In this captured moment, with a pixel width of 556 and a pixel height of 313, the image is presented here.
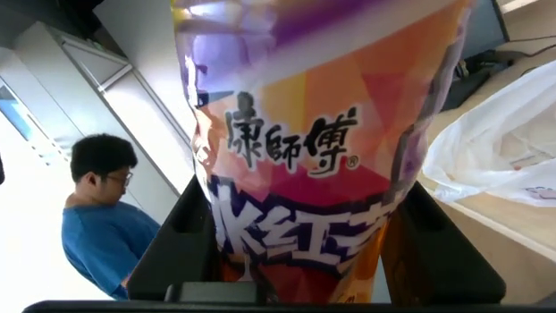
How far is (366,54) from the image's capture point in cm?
5.1

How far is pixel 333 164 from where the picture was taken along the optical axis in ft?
0.20

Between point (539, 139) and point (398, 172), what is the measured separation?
582 mm

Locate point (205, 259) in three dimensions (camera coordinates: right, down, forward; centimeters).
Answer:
(-1.8, 2.6, 7.2)

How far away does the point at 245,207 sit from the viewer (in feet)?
0.22

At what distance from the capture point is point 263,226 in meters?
0.07

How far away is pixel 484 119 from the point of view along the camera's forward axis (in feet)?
1.69

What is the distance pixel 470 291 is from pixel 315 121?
52 mm

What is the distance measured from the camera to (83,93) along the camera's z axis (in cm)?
210.0

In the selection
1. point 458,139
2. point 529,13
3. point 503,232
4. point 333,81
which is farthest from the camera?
point 529,13

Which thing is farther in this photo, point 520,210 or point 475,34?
point 475,34

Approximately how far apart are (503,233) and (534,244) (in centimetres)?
4.0

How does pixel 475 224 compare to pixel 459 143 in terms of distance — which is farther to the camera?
pixel 459 143

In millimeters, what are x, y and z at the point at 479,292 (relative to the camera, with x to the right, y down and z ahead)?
(45, 30, 64)

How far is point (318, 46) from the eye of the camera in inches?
1.98

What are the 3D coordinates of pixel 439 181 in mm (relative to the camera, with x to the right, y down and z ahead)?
(259, 40, 467)

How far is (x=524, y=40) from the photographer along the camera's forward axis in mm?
791

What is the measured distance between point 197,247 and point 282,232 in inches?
0.92

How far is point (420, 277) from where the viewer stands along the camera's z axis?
0.07 meters

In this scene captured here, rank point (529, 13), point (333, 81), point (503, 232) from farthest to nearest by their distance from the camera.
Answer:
point (529, 13) > point (503, 232) > point (333, 81)

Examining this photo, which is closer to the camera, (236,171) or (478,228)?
(236,171)

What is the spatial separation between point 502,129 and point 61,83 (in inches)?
100.83
